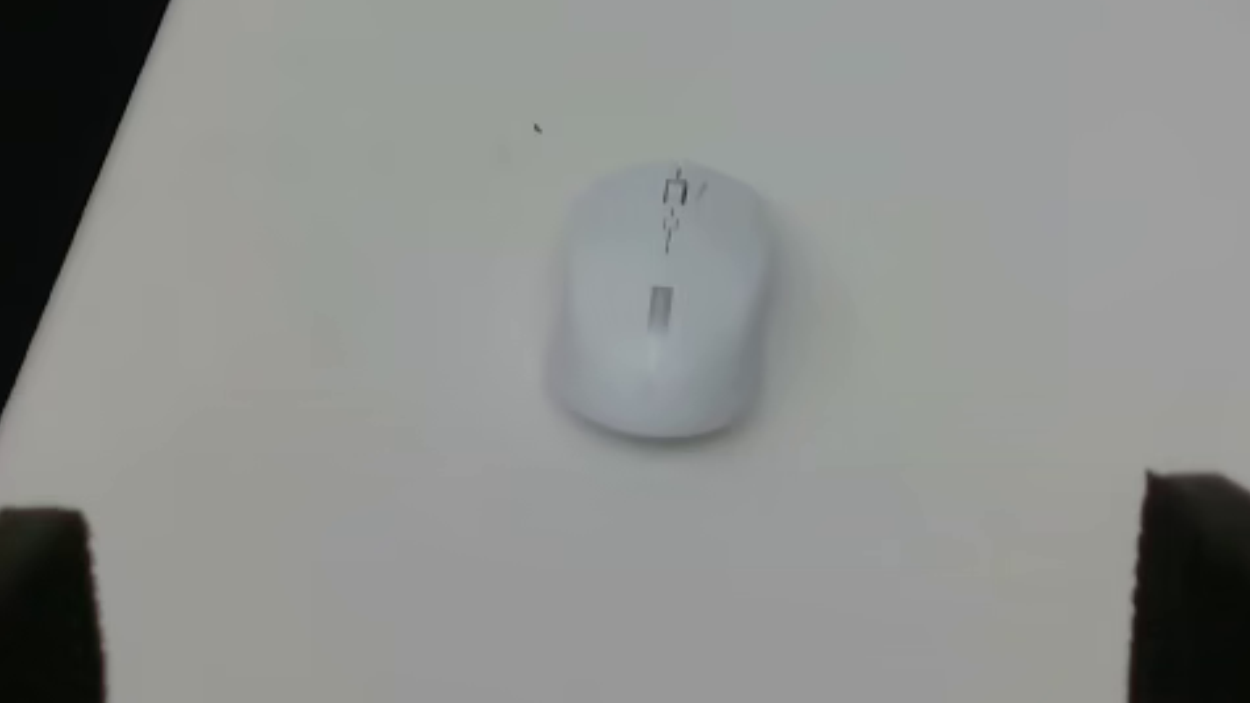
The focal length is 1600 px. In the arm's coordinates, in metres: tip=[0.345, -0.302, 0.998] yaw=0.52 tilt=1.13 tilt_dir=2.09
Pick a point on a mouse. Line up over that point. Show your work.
Mouse: pixel (664, 261)
Where the gripper would land: below the image
Gap right in the image ≈ 0.032 m
Gap up in the image ≈ 0.201 m
Image right, in the arm's axes = (cos(yaw), sin(yaw)) = (cos(0.52), sin(0.52)) = (0.868, 0.497)
Image up, in the arm's axes = (-sin(yaw), cos(yaw)) = (-0.497, 0.868)
Move = gap right · image right + gap up · image up = 0.032 · (0.868, 0.497) + 0.201 · (-0.497, 0.868) = (-0.072, 0.190) m
Target = tip + move = (0.345, -0.302) + (-0.072, 0.190) = (0.273, -0.112) m
Distance to move = √((-0.072)² + 0.190²) = 0.203 m
Lined up already (within 0.02 m)? 0.203 ≥ 0.02, so no
